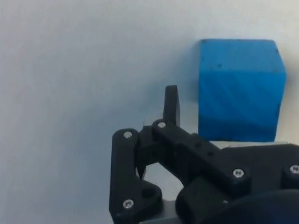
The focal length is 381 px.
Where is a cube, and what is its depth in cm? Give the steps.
Location: (242, 89)
Edge pixels: (198, 89), (283, 91)
Span in pixels = sqrt((283 - 198)^2 + (91 - 89)^2) = 85 px
Actual span ≈ 4.9 cm
Distance = focal length * actual span / span in pixels = 381 * 4.9 / 85 = 22.0 cm
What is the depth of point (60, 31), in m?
0.25
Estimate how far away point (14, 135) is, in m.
0.30
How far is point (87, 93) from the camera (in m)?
0.28
